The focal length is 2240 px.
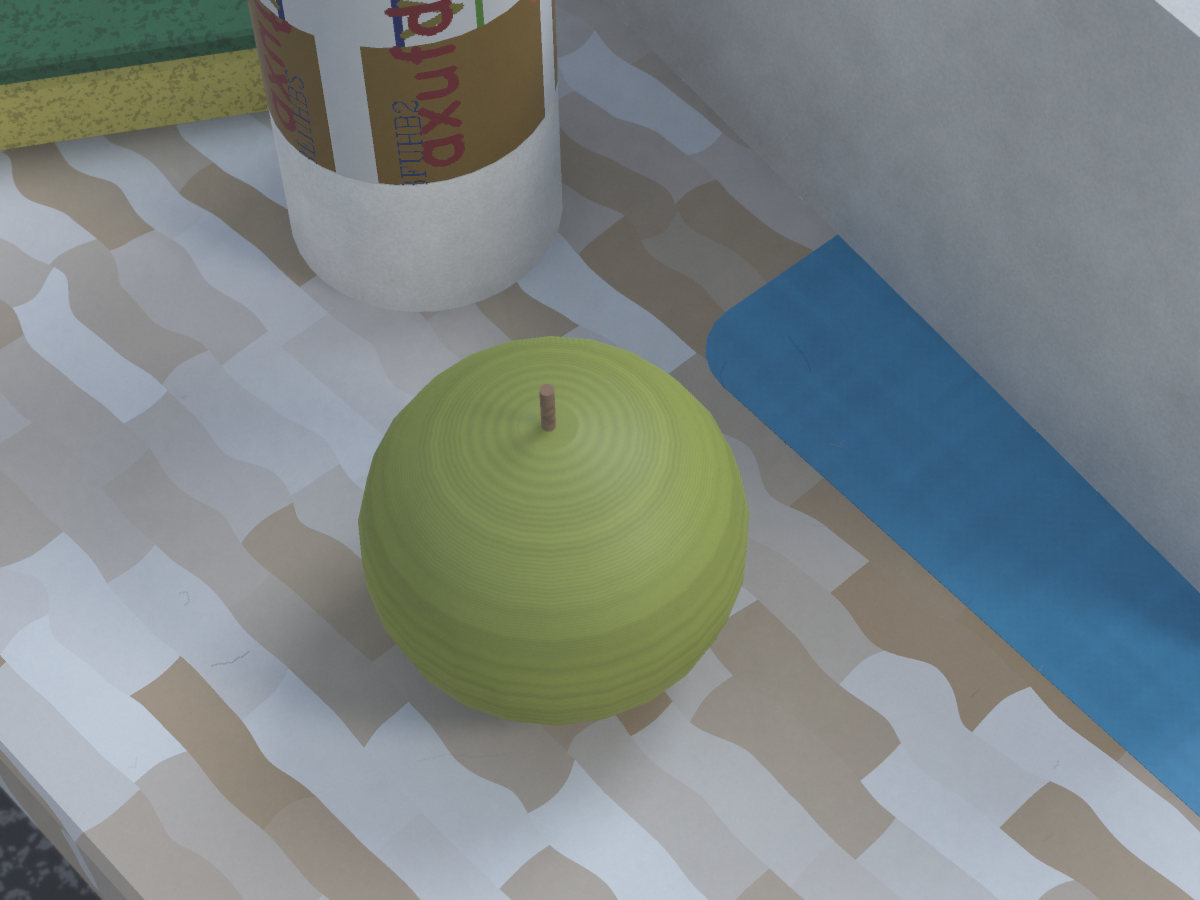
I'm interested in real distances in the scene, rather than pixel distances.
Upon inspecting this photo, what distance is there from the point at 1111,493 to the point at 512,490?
0.443 feet

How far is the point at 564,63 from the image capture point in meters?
0.52

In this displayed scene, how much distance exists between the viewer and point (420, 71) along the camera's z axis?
16.49 inches

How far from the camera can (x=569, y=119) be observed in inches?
20.01

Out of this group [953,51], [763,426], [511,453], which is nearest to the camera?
[511,453]

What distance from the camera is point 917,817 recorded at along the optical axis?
408 millimetres

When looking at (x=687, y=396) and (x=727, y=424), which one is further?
(x=727, y=424)

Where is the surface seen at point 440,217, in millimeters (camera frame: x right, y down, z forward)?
(-32, -47, 453)

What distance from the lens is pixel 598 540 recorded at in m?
0.37

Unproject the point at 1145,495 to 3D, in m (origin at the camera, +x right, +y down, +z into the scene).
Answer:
(0.105, 0.009, 0.433)

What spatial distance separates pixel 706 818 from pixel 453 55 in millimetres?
148

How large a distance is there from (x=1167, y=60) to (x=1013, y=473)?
11.2 centimetres

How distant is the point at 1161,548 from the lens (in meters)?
0.44

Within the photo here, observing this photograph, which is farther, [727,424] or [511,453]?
[727,424]

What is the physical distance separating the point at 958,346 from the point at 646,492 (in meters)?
0.12

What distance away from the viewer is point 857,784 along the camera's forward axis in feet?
1.35

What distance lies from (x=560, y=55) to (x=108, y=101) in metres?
0.10

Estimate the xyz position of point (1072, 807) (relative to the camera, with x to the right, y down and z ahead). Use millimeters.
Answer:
(86, 65, 408)

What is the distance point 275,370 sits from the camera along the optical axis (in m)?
0.47

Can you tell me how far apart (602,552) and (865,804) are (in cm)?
7.7

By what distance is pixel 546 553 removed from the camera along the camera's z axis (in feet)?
1.22

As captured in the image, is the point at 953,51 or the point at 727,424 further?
the point at 727,424

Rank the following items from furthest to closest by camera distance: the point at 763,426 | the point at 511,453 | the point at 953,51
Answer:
the point at 763,426, the point at 953,51, the point at 511,453
